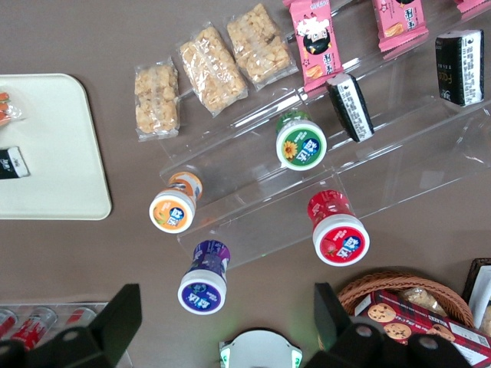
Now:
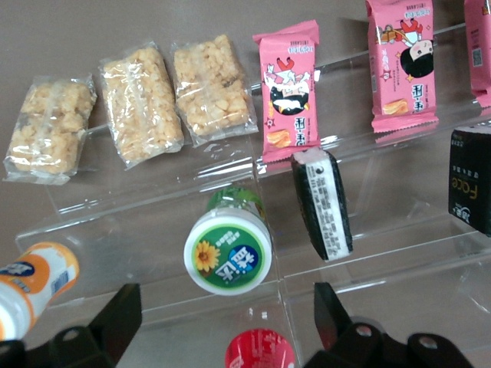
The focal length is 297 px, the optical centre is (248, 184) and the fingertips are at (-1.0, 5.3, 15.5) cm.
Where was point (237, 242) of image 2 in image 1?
[305, 137]
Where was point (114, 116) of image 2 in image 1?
[195, 82]
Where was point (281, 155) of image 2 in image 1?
[317, 83]
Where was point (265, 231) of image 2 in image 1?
[320, 129]
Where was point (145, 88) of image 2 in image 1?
[214, 57]
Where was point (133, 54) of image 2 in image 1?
[199, 34]
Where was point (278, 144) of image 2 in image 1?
[314, 76]
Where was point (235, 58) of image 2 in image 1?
[271, 19]
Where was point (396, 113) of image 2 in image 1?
[395, 34]
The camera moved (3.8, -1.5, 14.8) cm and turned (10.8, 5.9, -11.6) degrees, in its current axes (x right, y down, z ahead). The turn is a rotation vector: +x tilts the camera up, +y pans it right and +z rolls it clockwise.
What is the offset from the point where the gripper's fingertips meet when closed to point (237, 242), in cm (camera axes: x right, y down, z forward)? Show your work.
Same point in image 1: (305, 137)
Lens distortion: small
With the camera's turn undone = (305, 137) rotated by (-10.8, -5.9, 11.6) degrees = (276, 202)
Shift in y = 202 − 242 = -40 px
Pixels from centre = 202 − 184 = 18 px
Depth = (focal length × move down − pixels from centre × move ahead) / shift = (297 × (-1.5) − 18 × 14.8) / (-40) = (-445.5 − 266.4) / (-40) = -711.9 / (-40) = 17.8 cm
Right of the camera = (x − centre x) × depth / focal length = (237 − 248) × 17.8 / 297 = -0.7 cm
Down from the camera = (y − centre y) × depth / focal length = (242 − 184) × 17.8 / 297 = 3.5 cm
Offset = (right, down, depth) − fingertips = (-0.7, 3.5, 17.8) − (-1.0, 5.3, 15.5) = (0.3, -1.8, 2.3) cm
Between the fingers? no
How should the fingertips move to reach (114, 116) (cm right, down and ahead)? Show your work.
Same point in image 1: (195, 82)
Lens distortion: small
With the camera's turn undone = (195, 82) rotated by (-10.8, -5.9, 11.6) degrees = (182, 129)
Shift in x = 182 − 114 = 68 px
Pixels from centre = 182 − 248 = -66 px
Depth = (focal length × move right − pixels from centre × move ahead) / shift = (297 × 3.8 − (-66) × 14.8) / 68 = (1128.6 − (-976.8)) / 68 = 2105.4 / 68 = 31.0 cm
Right of the camera ≈ -14.1 cm
Down from the camera ≈ -7.2 cm
Offset = (right, down, depth) − fingertips = (-14.1, -7.2, 31.0) − (-1.0, 5.3, 15.5) = (-13.1, -12.5, 15.5) cm
Between the fingers? no
